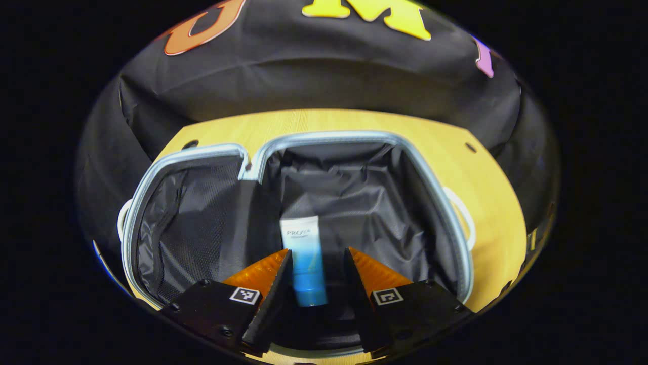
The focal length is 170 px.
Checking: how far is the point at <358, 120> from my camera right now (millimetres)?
Its depth is about 388 mm.
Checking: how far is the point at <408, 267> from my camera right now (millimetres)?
Its depth is about 165 mm.
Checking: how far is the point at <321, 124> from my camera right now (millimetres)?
Its depth is about 372 mm.
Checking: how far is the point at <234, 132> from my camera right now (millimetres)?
Its depth is about 342 mm.
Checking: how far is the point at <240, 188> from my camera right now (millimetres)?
Its depth is about 159 mm.
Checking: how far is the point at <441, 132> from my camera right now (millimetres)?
Its depth is about 404 mm.
